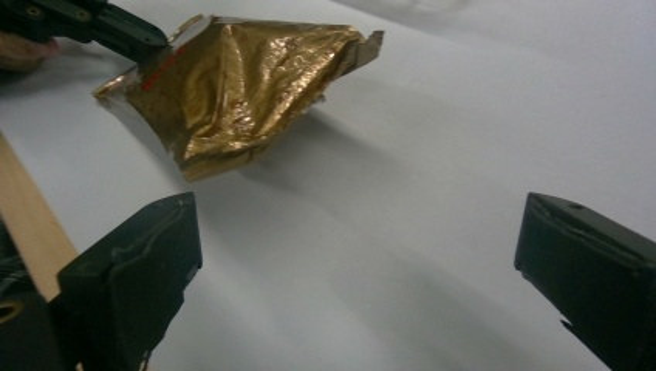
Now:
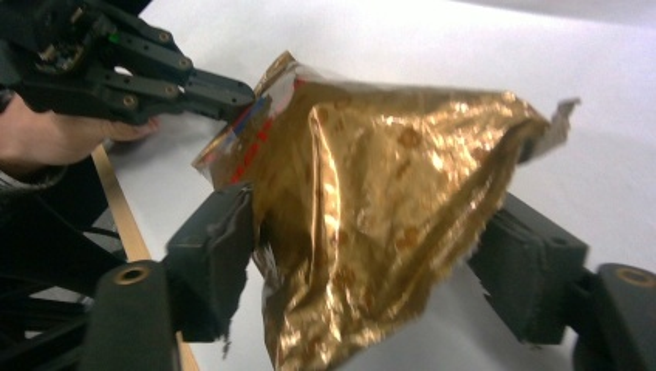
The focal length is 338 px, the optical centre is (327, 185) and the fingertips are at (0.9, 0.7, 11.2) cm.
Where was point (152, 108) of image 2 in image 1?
[58, 27]
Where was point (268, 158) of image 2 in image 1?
[182, 61]
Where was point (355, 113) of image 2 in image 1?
[256, 30]
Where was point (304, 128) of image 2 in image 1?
[216, 38]
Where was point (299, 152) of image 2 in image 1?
[211, 52]
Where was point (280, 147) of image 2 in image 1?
[196, 51]
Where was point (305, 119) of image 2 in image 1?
[218, 33]
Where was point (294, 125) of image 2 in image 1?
[209, 37]
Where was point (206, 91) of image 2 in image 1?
[120, 25]
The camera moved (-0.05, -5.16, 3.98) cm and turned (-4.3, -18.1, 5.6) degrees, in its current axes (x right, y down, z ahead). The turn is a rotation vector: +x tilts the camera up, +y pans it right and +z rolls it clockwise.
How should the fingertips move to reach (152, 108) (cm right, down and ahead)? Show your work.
Match in image 1: (58, 27)
Lens distortion: small
Without the rotation = (58, 27) rotated by (4.3, 18.1, -5.6) degrees = (183, 45)
Disparity in y = 45 - 108 = -63 px
Pixels from centre = 45 - 185 = -140 px
Depth = (focal length × move down - pixels from centre × move ahead) / disparity = (338 × (-5.16) - (-140) × 3.98) / (-63) = (-1744.08 - (-557.2)) / (-63) = -1186.88 / (-63) = 18.8 cm
Right of the camera = (x - centre x) × depth / focal length = (152 - 327) × 18.8 / 338 = -9.7 cm
Down from the camera = (y - centre y) × depth / focal length = (108 - 185) × 18.8 / 338 = -4.3 cm
Offset = (right, down, depth) - fingertips = (-9.7, -4.3, 18.8) - (0.9, 0.7, 11.2) = (-10.6, -5.0, 7.6) cm
Between the fingers? no
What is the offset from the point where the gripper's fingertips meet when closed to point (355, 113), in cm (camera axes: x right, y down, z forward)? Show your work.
Match in image 1: (256, 30)
Lens distortion: small
Without the rotation = (256, 30) rotated by (4.3, 18.1, -5.6) degrees = (347, 5)
Disparity in y = 5 - 113 = -108 px
Pixels from centre = 5 - 185 = -180 px
Depth = (focal length × move down - pixels from centre × move ahead) / disparity = (338 × (-5.16) - (-180) × 3.98) / (-108) = (-1744.08 - (-716.4)) / (-108) = -1027.68 / (-108) = 9.5 cm
Right of the camera = (x - centre x) × depth / focal length = (355 - 327) × 9.5 / 338 = 0.8 cm
Down from the camera = (y - centre y) × depth / focal length = (113 - 185) × 9.5 / 338 = -2.0 cm
Offset = (right, down, depth) - fingertips = (0.8, -2.0, 9.5) - (0.9, 0.7, 11.2) = (-0.1, -2.7, -1.7) cm
Between the fingers? no
